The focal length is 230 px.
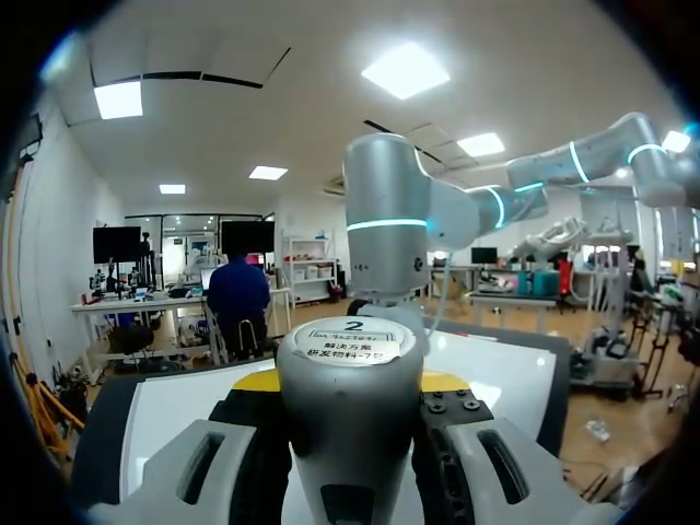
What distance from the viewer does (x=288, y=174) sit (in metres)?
3.867

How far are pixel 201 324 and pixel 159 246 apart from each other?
335.6 centimetres

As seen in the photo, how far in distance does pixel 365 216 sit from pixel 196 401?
1.475 feet

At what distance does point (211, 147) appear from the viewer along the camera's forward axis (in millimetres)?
2407

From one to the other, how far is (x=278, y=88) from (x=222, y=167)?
85.26 inches

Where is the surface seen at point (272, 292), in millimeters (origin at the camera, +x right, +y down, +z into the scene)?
(-760, 198, 2027)

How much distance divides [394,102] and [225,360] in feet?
10.311

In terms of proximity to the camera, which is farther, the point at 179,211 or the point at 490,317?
the point at 179,211

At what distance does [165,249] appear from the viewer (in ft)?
13.870

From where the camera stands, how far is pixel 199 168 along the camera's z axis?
2.946m

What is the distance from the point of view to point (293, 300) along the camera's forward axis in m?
4.695

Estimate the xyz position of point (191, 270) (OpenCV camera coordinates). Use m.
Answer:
(-2.182, -0.005, 2.531)

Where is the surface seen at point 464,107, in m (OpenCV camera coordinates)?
(1.180, -1.778, 1.848)

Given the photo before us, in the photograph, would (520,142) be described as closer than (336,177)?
Yes

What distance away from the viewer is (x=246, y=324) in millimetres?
1538

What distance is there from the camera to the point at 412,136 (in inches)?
104.13

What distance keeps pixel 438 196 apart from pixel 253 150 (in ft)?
11.038

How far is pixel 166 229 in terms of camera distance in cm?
422.7

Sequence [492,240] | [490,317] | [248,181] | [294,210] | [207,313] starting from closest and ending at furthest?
[207,313], [490,317], [248,181], [492,240], [294,210]

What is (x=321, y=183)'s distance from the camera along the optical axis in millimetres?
4486

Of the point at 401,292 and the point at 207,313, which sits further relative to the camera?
the point at 207,313

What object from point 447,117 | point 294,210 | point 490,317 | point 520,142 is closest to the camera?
point 447,117

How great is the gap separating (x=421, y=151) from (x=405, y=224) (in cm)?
347.1
